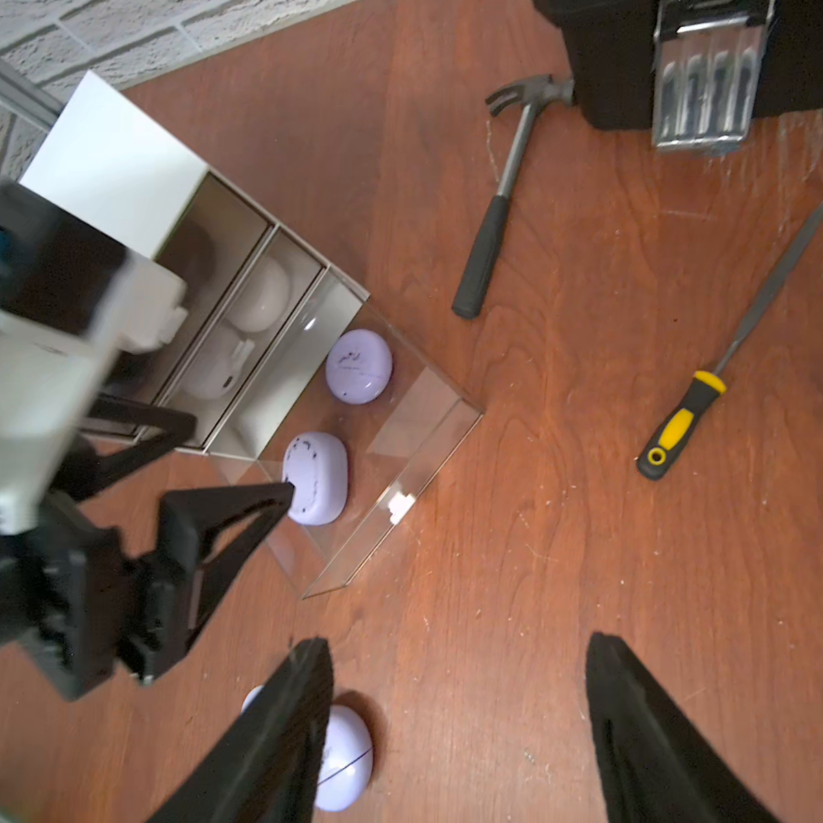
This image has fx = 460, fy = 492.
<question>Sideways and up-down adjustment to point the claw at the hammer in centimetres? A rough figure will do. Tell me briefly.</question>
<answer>5 cm to the right and 13 cm up.</answer>
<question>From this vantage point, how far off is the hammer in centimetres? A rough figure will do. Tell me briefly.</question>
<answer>Approximately 32 cm.</answer>
